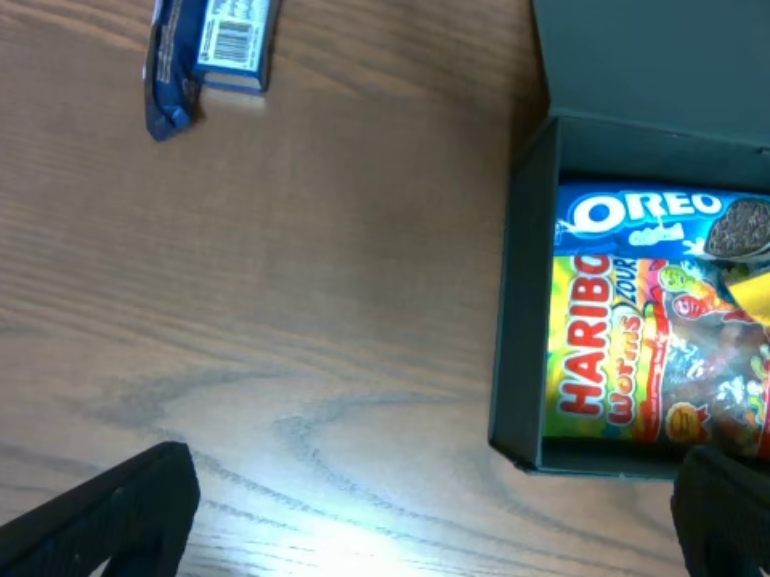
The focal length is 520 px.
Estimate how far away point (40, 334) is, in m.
0.298
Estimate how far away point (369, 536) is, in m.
0.307
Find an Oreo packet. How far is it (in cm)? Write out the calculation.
Location: (624, 218)
Edges: (681, 256), (685, 188)
Apparent size = √((685 - 681)² + (256 - 188)²) = 68 px
True size ≈ 4.1 cm
Depth = focal length × true size / apparent size = 520 × 4.1 / 68 = 31.4 cm
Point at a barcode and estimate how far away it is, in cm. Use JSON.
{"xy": [231, 42], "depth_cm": 31.0}
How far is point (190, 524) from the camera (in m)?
0.097
